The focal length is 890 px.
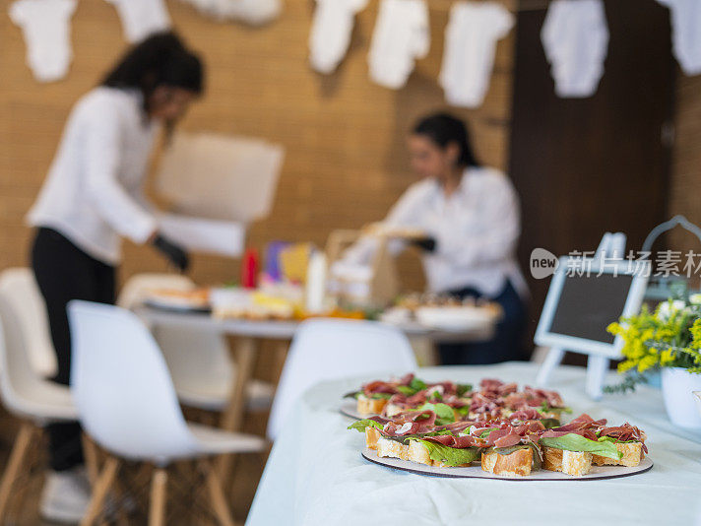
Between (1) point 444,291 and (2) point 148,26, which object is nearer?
(1) point 444,291

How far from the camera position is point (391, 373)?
154 cm

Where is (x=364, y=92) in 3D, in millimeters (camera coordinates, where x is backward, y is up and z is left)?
(-4500, 859, -72)

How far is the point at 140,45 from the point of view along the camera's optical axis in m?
3.10

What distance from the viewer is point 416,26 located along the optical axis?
4311 mm

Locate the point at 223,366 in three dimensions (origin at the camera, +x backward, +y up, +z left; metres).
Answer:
(-3.55, -0.41, 0.51)

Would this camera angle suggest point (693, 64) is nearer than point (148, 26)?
Yes

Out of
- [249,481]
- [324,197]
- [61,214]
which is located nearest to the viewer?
[61,214]

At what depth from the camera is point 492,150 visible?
14.9 ft

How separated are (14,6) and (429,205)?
223 cm

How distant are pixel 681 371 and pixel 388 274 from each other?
1966mm

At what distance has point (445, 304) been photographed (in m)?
2.92

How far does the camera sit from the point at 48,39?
4268 mm

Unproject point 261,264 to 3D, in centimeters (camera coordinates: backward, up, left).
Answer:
(-450, -1, 45)

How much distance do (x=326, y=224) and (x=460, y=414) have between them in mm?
3501

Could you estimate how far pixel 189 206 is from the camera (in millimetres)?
3782

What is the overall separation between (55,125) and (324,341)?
2692mm

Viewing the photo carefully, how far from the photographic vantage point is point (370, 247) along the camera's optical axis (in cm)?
326

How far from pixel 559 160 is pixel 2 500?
3.16 m

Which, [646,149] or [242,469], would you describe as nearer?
[242,469]

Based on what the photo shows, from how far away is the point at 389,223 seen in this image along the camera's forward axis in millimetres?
3794

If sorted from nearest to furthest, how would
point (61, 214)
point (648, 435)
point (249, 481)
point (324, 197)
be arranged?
point (648, 435)
point (61, 214)
point (249, 481)
point (324, 197)

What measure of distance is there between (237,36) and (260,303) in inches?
83.5
